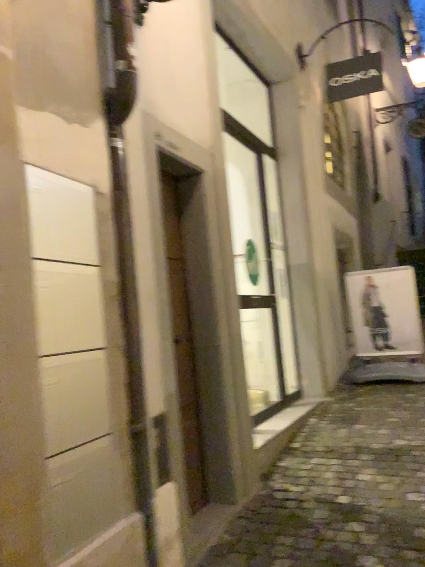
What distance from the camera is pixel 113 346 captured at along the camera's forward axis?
2.19 meters

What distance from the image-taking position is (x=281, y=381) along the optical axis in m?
4.91

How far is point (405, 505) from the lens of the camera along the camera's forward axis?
2.94 metres

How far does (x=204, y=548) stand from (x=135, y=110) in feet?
6.68

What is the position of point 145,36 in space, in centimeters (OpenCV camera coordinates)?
(-32, -118, 266)

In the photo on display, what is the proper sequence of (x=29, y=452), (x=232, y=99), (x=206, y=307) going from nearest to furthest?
(x=29, y=452), (x=206, y=307), (x=232, y=99)

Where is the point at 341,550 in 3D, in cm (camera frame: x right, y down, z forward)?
(58, 119, 255)

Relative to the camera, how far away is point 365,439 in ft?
13.0

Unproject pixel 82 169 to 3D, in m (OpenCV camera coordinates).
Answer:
(-0.49, -0.43, 2.10)

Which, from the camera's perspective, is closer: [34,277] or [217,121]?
[34,277]

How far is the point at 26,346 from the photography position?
171 cm

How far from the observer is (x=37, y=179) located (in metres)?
1.85

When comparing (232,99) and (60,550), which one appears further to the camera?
(232,99)

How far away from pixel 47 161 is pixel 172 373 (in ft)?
3.82

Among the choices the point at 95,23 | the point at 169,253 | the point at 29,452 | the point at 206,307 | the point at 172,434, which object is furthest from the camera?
the point at 206,307

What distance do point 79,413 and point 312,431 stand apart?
8.86 feet

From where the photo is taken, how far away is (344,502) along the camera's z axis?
3021 millimetres

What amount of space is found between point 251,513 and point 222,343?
930 millimetres

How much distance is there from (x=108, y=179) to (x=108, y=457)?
1078 mm

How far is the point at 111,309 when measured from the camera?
7.22 ft

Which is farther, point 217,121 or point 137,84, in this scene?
point 217,121

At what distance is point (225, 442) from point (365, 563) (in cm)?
102

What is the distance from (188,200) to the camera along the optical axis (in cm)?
330
